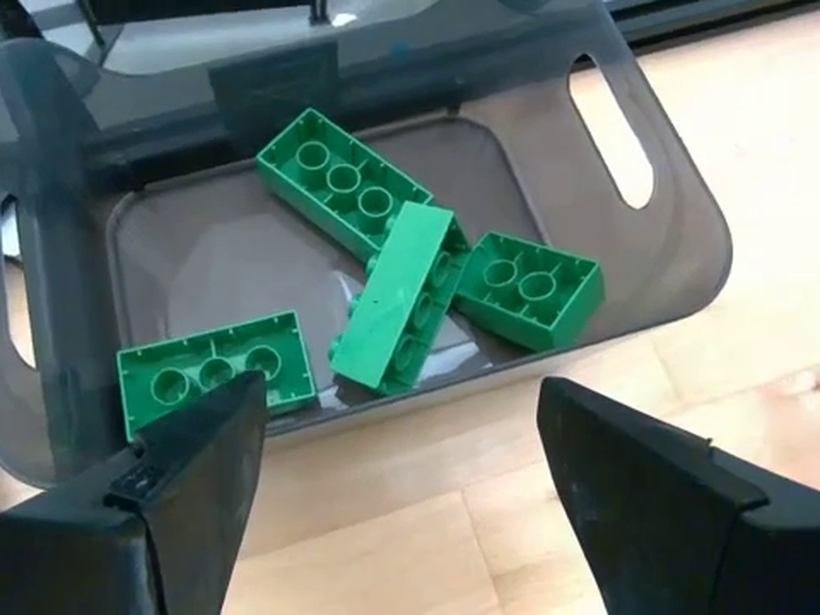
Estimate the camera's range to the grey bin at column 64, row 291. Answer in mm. Looks like 199 millimetres.
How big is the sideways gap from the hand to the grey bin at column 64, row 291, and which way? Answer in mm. Looks like 116 millimetres to the left.
